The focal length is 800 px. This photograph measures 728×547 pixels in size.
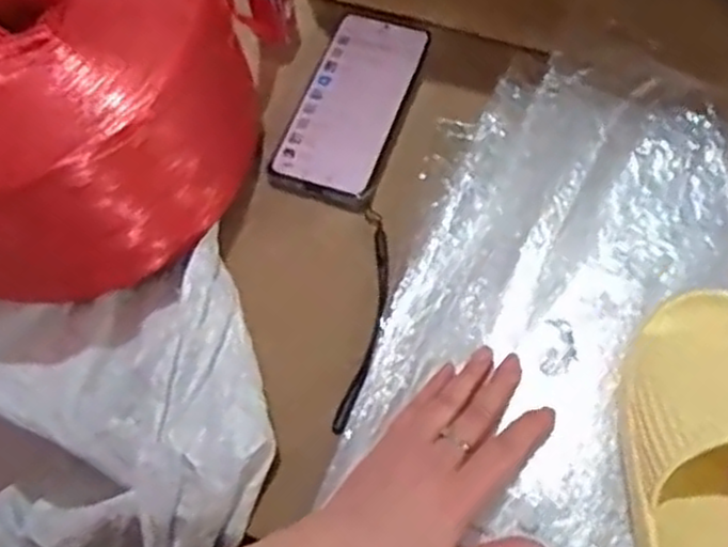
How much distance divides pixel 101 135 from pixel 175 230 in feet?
0.325

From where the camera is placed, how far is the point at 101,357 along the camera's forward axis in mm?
533

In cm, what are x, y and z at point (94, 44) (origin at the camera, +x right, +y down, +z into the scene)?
(-15.8, -13.6, 49.0)

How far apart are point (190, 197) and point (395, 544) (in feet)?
0.815

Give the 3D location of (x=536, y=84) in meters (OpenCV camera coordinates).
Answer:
(0.129, -0.140, 0.585)

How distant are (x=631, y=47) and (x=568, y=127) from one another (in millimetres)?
95

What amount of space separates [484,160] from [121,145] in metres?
0.246

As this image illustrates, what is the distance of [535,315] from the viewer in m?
0.526

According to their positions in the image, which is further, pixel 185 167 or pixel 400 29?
pixel 400 29

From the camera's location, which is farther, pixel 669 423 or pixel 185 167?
pixel 185 167

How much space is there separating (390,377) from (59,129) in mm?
239

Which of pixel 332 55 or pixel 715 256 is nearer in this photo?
pixel 715 256

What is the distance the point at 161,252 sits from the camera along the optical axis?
0.536 metres

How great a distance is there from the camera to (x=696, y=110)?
58.1cm

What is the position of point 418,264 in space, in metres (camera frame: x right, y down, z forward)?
(0.038, -0.006, 0.538)

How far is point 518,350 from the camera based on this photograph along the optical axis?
0.519 metres

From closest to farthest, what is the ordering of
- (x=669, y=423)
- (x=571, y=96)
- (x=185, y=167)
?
1. (x=669, y=423)
2. (x=185, y=167)
3. (x=571, y=96)

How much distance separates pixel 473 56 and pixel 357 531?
0.377 m

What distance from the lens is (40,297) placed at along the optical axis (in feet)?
1.798

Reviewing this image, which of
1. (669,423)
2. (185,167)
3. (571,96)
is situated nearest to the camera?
(669,423)

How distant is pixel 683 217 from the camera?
548 mm

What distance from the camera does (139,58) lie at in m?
0.469

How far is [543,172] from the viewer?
0.564 metres
